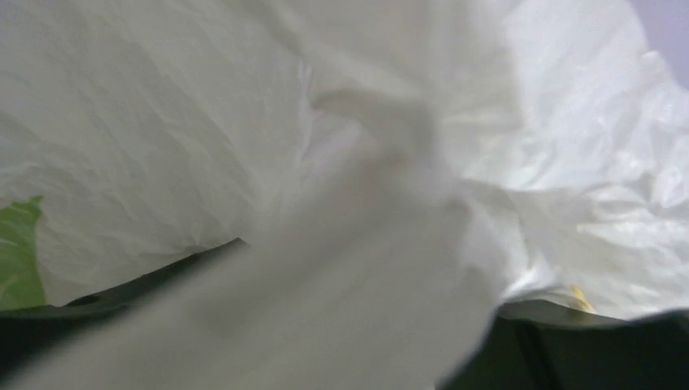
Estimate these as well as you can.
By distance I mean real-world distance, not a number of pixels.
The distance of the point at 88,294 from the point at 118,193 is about 44 millimetres.
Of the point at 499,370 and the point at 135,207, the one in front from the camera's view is the point at 499,370.
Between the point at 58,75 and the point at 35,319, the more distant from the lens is the point at 58,75.
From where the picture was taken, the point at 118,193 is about 155 millimetres away.
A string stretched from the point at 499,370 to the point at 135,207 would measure 160 millimetres.
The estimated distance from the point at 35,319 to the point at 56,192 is 120 millimetres.
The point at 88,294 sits 146 millimetres from the camera.
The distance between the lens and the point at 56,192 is 138 millimetres.
